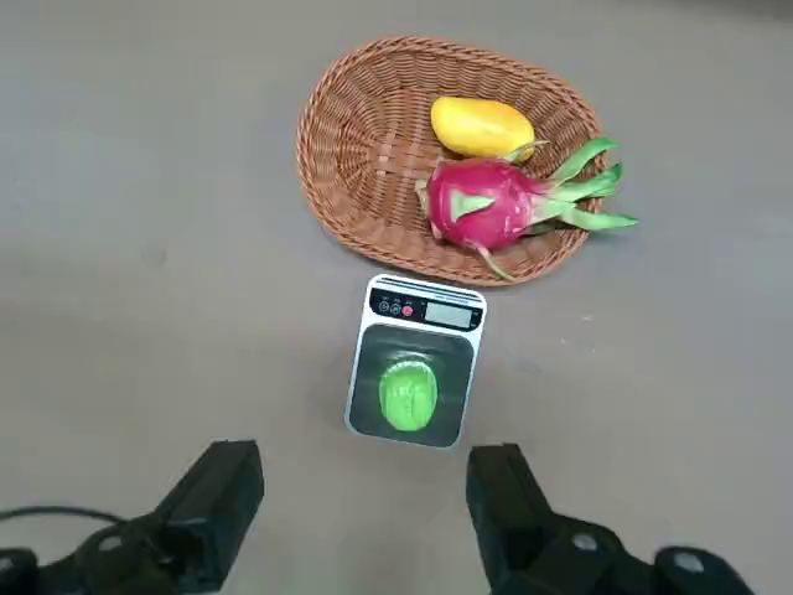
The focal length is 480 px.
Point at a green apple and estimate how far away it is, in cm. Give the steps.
Position in the image: (410, 397)
Opposite edges: (379, 396), (436, 396)
Size in pixels = 436 - 379 = 57 px
Actual size ≈ 6.3 cm
Depth = focal length · actual size / size in pixels = 480 · 6.3 / 57 = 53.1 cm
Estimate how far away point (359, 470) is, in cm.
63.3
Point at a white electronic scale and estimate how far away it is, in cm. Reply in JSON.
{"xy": [413, 361], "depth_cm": 59.1}
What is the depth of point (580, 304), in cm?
60.3
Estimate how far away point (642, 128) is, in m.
0.578
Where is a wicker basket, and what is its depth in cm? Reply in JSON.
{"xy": [333, 187], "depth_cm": 57.4}
